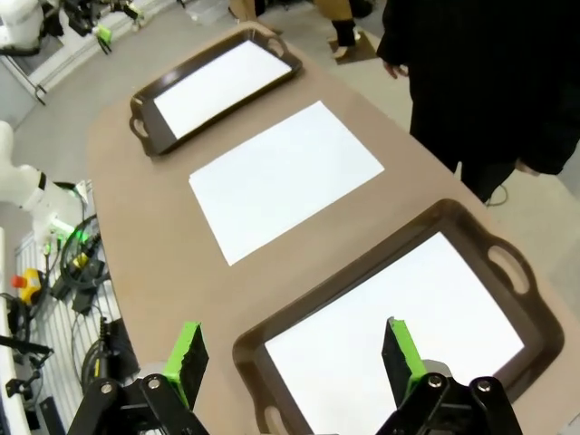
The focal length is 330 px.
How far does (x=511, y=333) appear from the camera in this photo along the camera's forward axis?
14.14 inches

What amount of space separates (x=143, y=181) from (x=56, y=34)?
3737mm

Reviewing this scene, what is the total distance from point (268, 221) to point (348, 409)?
12.08 inches

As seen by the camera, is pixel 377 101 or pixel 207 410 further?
pixel 377 101

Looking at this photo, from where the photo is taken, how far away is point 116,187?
0.650 metres

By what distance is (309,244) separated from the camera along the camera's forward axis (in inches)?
19.35

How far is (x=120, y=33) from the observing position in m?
3.230

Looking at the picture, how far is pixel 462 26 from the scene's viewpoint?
43.3 cm

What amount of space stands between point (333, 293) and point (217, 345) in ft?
0.616

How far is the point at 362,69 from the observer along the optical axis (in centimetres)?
186.9

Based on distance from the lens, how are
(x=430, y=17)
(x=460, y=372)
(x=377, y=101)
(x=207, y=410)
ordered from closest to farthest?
1. (x=460, y=372)
2. (x=207, y=410)
3. (x=430, y=17)
4. (x=377, y=101)

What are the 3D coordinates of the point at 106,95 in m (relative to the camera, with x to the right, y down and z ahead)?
(-1.786, -1.272, 2.606)

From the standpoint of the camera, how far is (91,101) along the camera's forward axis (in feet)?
8.690

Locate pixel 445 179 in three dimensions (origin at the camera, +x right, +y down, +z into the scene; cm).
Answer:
(24.7, -7.8, 48.7)

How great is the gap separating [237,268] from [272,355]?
0.479 ft

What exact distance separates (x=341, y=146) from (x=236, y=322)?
1.120 ft

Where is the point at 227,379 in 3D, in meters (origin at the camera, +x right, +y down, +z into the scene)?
(-0.092, 0.216, 0.429)

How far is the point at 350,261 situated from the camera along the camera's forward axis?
46.6cm

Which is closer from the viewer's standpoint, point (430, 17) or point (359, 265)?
point (359, 265)

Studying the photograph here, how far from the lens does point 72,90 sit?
2956 millimetres

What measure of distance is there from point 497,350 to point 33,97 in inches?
197.20

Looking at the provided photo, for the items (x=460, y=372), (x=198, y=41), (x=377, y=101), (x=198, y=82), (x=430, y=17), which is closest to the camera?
(x=460, y=372)

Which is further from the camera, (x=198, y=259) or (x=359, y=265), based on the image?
(x=198, y=259)
